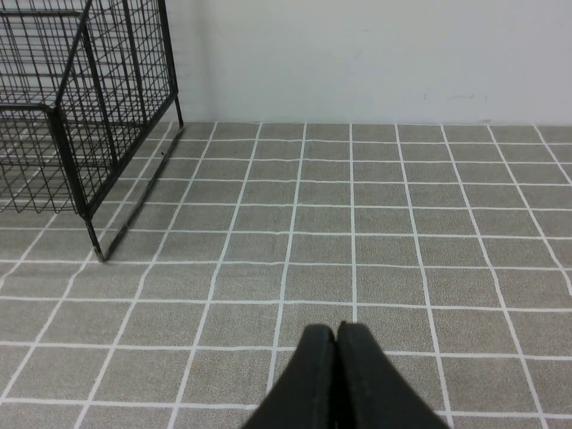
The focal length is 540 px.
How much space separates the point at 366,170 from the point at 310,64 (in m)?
0.170

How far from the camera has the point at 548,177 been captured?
1.919 feet

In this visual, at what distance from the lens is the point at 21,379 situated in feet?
1.272

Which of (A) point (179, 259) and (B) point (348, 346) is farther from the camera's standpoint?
(A) point (179, 259)

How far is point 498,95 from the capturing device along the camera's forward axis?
68.4 centimetres

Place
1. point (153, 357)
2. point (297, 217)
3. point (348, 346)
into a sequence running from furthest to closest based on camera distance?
point (297, 217) → point (153, 357) → point (348, 346)

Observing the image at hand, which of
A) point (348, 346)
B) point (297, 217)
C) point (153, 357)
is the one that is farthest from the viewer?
point (297, 217)

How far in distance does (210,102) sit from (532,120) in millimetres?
427

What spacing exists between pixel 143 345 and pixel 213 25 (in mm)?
423

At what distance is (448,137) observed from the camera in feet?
2.195

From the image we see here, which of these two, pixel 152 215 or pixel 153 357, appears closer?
pixel 153 357

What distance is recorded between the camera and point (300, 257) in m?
0.490

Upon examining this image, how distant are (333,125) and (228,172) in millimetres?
170

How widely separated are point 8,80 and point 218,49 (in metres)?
0.266

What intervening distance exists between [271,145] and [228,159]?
0.060 m

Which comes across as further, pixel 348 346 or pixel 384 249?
pixel 384 249

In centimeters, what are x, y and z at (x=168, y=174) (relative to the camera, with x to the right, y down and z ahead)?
(-13.2, -4.5, 62.2)

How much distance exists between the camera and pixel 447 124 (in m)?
0.702

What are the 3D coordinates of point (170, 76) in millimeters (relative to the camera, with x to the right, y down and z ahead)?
(-140, -169, 676)

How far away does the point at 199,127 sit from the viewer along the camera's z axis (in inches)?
28.48

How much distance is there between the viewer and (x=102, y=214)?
1.831ft

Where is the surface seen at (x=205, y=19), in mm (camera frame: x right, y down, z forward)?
(-97, -237, 670)

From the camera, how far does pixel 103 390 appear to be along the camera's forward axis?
1.233 ft
